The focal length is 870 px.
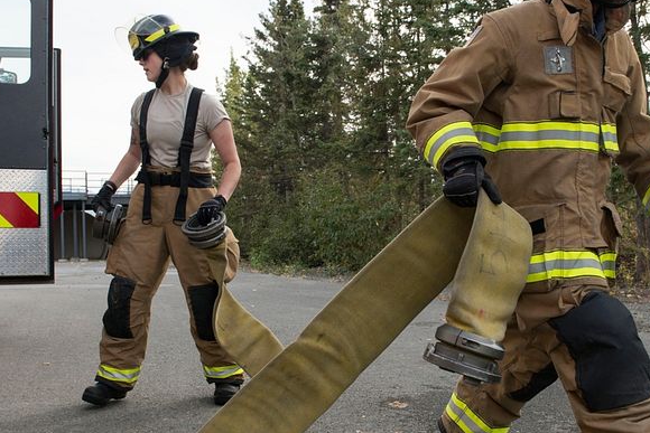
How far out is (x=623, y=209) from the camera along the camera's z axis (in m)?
14.0

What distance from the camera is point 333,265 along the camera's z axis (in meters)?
21.7

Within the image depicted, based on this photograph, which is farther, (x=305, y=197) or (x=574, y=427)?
(x=305, y=197)

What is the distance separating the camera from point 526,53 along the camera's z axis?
2871 millimetres

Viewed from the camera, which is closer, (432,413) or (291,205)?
(432,413)

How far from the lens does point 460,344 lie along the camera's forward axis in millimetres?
2362

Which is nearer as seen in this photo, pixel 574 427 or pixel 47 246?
pixel 574 427

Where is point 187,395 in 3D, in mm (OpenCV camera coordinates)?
(-793, 1037, 5020)

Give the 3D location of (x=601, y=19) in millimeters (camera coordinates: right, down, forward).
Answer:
(930, -663, 2943)

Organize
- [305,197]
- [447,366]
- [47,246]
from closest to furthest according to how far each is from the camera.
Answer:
[447,366] → [47,246] → [305,197]

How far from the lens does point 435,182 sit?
19.0 metres

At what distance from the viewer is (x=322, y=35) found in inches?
1231

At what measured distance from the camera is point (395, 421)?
430cm

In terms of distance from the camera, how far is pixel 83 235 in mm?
27274

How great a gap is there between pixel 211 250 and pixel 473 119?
194cm

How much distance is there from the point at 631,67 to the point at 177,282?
13.0 metres

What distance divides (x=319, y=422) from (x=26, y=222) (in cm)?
356

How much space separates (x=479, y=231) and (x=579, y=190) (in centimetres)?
48

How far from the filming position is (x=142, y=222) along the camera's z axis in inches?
188

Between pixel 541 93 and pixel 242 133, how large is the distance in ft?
109

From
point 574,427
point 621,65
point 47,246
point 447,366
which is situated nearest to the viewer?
point 447,366

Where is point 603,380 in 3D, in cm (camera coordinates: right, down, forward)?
(81, 48, 250)

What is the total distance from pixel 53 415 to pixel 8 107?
3.03 m
